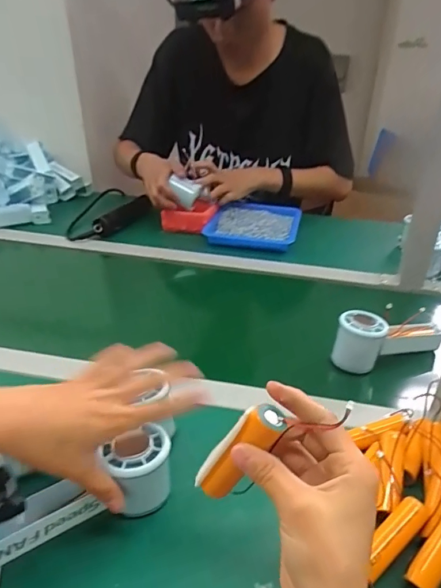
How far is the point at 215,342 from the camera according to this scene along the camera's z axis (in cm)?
141.8

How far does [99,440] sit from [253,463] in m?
0.122

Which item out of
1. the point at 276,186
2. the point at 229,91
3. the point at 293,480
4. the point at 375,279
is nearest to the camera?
the point at 293,480

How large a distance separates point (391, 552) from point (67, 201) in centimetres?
101.3

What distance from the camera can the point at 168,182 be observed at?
0.895 meters

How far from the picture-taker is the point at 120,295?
1.322 meters

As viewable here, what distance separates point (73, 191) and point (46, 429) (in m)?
0.888

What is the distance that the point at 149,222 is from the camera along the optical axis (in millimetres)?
930

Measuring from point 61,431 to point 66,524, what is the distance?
0.086 m

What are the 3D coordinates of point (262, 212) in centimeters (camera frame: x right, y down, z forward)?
(9.3, -17.2, 98.0)

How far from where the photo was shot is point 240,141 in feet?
3.441

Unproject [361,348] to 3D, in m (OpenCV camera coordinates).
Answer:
(0.170, 0.065, 0.519)

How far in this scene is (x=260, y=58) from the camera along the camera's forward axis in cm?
103.9

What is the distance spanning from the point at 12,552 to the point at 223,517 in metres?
0.156

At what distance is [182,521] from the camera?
347 millimetres

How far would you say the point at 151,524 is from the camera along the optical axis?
34.5 centimetres

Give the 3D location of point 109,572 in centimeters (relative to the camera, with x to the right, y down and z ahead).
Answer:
(-8.2, 20.5, 30.9)

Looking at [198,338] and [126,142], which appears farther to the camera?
[198,338]

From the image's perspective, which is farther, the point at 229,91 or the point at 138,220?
the point at 229,91

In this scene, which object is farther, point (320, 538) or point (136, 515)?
point (136, 515)

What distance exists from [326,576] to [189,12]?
0.857 m

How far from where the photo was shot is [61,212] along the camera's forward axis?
1092 mm

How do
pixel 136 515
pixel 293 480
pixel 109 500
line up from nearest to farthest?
pixel 293 480 < pixel 109 500 < pixel 136 515
